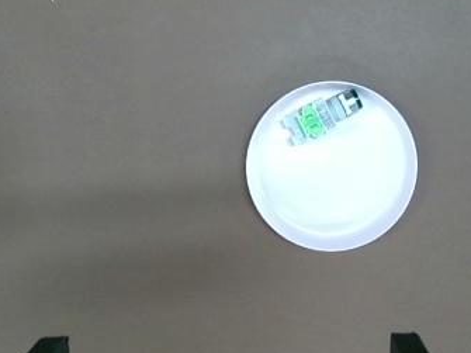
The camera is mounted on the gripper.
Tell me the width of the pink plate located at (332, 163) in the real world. 0.187m.
